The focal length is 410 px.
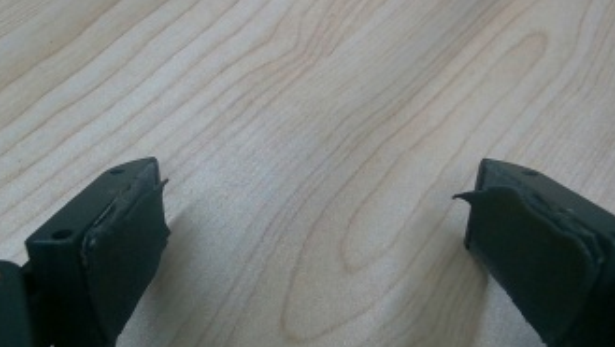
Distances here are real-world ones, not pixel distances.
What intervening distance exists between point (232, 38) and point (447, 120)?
0.072 m

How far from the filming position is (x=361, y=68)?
0.421 feet

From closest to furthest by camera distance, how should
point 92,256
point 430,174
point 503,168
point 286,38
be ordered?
point 92,256 → point 503,168 → point 430,174 → point 286,38

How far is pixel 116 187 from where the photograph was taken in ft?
0.253

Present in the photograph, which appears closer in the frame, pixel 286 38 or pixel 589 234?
pixel 589 234

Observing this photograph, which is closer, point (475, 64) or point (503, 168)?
point (503, 168)

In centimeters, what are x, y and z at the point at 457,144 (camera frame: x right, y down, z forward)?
(4.2, -0.8, 11.7)

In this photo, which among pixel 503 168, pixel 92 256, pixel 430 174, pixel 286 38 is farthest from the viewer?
pixel 286 38

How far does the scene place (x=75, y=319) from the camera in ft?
0.201

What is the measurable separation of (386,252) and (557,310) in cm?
4.0

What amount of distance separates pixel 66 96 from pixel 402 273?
0.357 feet

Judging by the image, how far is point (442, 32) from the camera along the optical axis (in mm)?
137

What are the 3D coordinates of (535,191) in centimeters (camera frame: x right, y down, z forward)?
(4.2, 0.3, 7.6)

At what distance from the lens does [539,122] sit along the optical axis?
12.2 centimetres

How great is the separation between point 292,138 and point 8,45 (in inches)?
3.85

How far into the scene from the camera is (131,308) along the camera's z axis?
0.236ft

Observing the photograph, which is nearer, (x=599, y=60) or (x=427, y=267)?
(x=427, y=267)

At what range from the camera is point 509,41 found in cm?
13.6

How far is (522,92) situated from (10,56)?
160 millimetres

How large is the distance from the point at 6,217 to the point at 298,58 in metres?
0.093

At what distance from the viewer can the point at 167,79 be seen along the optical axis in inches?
4.84

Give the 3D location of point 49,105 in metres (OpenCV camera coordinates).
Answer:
(-0.077, -0.020, 0.117)

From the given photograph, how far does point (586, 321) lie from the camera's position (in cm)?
6.4
